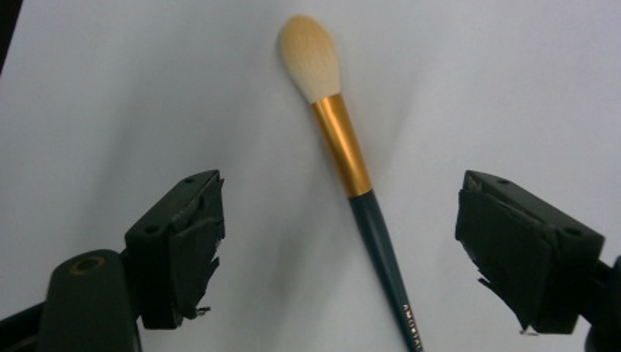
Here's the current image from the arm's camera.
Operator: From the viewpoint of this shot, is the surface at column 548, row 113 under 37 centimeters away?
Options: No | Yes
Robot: Yes
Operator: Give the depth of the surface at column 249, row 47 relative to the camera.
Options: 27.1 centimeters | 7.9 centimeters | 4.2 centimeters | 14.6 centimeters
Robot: 14.6 centimeters
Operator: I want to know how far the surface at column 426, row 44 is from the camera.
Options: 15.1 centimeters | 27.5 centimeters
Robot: 15.1 centimeters
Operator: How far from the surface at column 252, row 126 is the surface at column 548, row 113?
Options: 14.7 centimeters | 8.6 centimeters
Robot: 14.7 centimeters
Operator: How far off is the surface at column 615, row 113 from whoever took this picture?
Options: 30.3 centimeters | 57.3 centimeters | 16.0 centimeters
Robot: 16.0 centimeters
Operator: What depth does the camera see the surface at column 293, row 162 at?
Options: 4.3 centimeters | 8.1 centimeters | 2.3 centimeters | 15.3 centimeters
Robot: 15.3 centimeters
